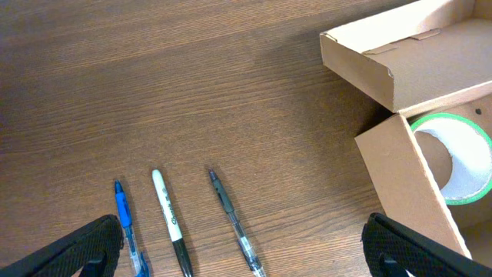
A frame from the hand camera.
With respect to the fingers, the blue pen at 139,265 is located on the left.
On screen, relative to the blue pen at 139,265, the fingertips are higher.
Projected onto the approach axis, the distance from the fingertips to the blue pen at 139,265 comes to 12.1 cm.
